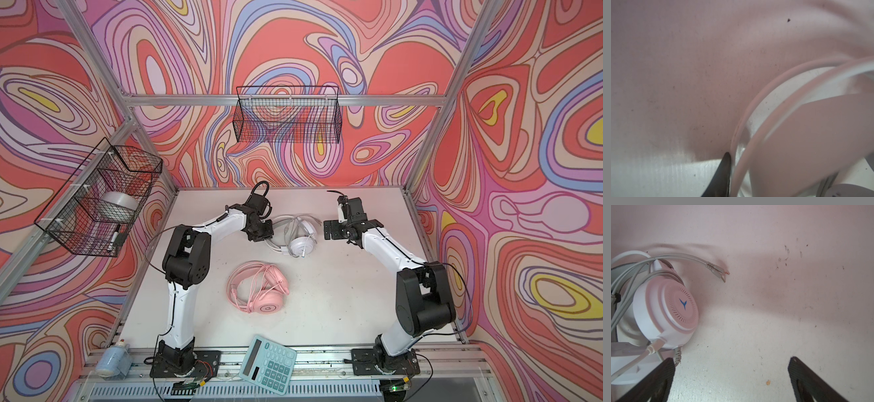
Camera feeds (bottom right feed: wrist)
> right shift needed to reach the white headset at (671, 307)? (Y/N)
N
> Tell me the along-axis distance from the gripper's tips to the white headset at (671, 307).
Around 2.5 inches
